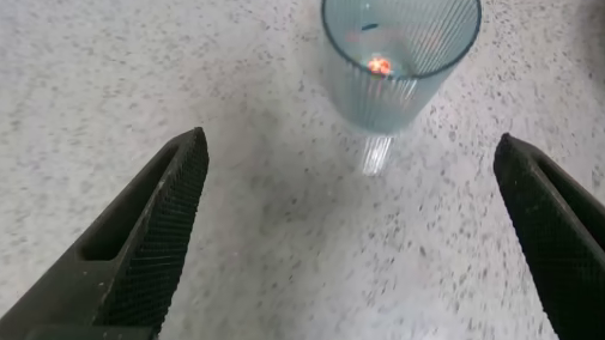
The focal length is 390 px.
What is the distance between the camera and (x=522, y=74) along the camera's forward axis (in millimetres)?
298

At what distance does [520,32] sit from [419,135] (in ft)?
0.409

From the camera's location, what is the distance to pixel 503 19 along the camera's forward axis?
31.1 cm

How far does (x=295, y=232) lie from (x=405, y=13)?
171 mm

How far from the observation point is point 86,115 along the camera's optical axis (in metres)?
0.321

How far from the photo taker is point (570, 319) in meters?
0.082

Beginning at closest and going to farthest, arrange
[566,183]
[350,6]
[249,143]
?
[566,183] < [350,6] < [249,143]

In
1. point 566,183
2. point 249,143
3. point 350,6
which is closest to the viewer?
point 566,183

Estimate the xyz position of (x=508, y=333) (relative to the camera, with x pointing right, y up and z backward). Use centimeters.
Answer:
(13.9, -11.0, -25.7)

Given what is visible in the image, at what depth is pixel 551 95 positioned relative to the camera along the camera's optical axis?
11.51 inches

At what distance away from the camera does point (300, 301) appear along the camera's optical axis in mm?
273

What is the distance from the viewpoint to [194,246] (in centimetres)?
28.8

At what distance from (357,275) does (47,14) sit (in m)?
0.350

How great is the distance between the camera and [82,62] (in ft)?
1.093

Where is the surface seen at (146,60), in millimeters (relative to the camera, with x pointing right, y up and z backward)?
(-131, 93, -329)

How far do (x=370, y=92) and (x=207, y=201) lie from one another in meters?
0.148

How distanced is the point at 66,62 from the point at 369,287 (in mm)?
311

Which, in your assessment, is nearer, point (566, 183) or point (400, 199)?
point (566, 183)

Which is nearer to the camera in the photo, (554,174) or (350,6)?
(554,174)

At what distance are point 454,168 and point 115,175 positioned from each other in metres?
0.261

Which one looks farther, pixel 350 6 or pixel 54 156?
pixel 54 156

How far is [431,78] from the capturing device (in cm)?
20.4

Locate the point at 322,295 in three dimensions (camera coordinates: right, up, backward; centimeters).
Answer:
(1.5, -8.7, -27.2)
